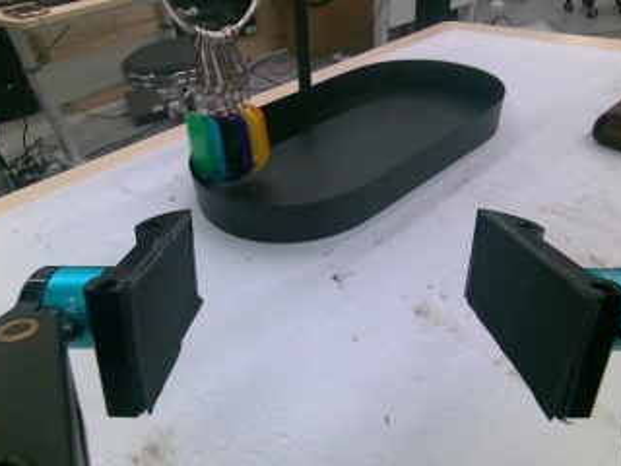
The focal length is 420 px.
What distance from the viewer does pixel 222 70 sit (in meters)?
0.28

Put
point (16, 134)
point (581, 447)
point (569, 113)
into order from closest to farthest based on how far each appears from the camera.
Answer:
point (581, 447) → point (569, 113) → point (16, 134)

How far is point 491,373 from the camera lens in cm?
19.2

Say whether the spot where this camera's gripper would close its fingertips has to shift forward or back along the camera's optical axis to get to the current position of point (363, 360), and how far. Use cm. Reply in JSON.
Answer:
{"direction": "forward", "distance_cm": 8.7}

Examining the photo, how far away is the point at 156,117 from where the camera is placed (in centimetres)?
204.9

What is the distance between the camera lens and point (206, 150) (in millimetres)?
301

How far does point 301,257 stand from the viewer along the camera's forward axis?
26.1cm

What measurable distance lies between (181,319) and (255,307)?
143 millimetres

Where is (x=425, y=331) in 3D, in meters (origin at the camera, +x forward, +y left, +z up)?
(0.212, -0.057, -0.049)

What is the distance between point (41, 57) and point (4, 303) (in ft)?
5.29

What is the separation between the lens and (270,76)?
93.58 inches

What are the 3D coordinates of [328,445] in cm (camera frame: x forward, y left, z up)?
(17.1, -0.7, -8.7)

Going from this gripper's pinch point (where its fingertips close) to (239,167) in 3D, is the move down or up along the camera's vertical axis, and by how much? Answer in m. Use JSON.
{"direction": "up", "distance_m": 0.057}

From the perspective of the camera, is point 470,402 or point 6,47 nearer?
point 470,402

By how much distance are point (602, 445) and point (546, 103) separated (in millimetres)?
335

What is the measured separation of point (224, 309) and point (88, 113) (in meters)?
2.39

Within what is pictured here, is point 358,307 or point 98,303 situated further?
point 358,307

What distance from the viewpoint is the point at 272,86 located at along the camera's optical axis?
2.27 meters

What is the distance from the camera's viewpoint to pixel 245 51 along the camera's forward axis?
2645 mm

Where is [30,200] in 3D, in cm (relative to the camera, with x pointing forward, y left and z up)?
(34.2, 23.5, 2.7)

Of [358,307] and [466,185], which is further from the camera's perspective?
[466,185]

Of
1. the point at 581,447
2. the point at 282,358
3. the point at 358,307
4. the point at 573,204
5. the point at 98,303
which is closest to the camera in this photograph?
the point at 98,303

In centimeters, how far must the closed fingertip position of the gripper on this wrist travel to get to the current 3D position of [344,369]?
10.2

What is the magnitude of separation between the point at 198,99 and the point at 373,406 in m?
0.23

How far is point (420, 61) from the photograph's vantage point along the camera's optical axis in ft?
1.43

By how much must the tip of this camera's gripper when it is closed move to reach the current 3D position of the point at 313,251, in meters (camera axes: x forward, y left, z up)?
(0.151, 0.004, -0.004)

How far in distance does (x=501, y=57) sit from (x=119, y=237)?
0.48 meters
